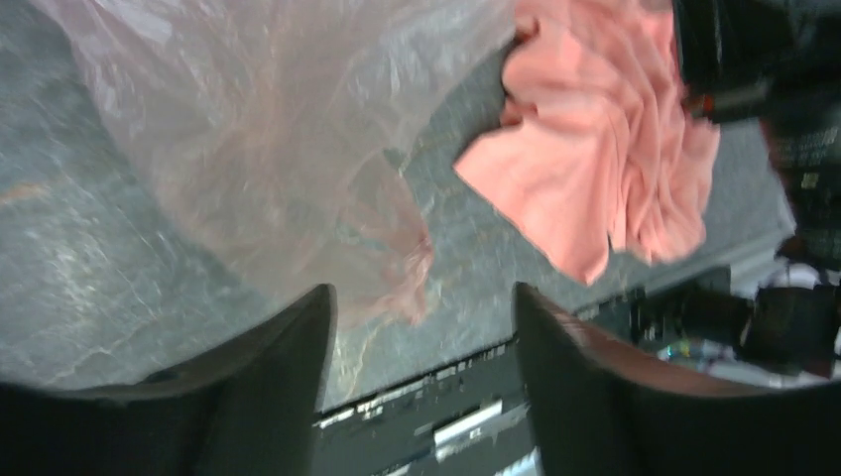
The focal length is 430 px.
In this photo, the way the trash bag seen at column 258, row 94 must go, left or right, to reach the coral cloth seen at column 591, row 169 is right.
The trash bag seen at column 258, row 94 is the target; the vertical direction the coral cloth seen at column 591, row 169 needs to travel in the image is up.
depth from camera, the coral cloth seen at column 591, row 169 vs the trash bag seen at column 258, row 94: farther
